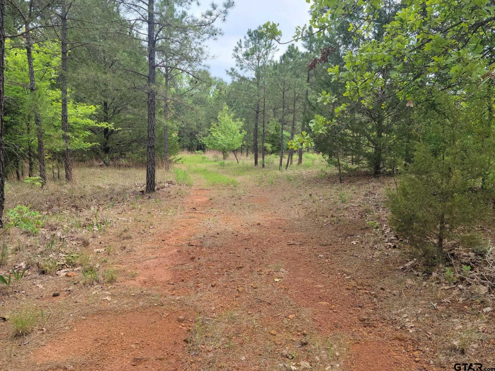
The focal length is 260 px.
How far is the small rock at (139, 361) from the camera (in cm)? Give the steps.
Edges: (130, 362), (148, 358)
Real span: about 18.9 cm
Apparent span = sqrt((148 - 130)^2 + (362 - 358)^2) = 18 px
Distance from the camera = focal length * real span / apparent span = 260 * 18.9 / 18 = 273.0 cm
